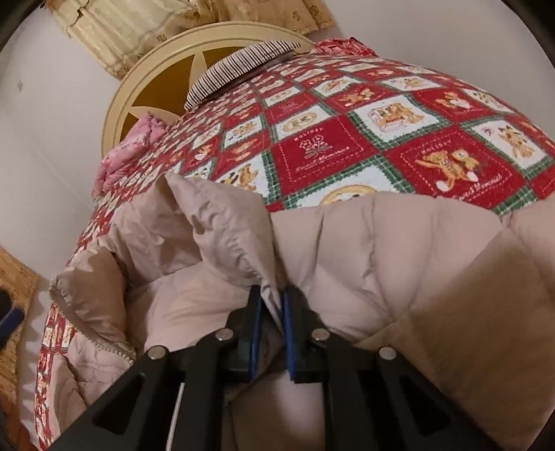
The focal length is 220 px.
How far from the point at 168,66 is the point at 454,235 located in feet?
5.122

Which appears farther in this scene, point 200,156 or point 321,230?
point 200,156

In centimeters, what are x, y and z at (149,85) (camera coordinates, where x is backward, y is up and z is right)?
(-105.1, 93.3, -81.9)

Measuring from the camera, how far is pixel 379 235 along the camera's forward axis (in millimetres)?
91

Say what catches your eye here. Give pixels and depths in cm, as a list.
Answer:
- quilt [404,135]: 16.4 cm
- beige padded coat [404,264]: 7.8 cm

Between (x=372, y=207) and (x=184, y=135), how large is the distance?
2.283 ft

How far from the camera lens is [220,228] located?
10.9 centimetres

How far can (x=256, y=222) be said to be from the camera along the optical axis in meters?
0.115

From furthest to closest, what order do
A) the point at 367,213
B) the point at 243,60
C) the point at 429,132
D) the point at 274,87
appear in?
1. the point at 243,60
2. the point at 274,87
3. the point at 429,132
4. the point at 367,213

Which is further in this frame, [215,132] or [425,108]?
[215,132]

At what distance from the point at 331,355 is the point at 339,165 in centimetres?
15.4

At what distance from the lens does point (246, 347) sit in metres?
0.065

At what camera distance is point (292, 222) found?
0.118m

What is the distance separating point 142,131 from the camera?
1019mm

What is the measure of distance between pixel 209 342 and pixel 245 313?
0.074 ft

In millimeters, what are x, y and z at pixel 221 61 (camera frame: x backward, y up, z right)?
(-858, 822, -267)

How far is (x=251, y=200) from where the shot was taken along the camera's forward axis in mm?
124

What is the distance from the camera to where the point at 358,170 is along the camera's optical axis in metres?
0.164
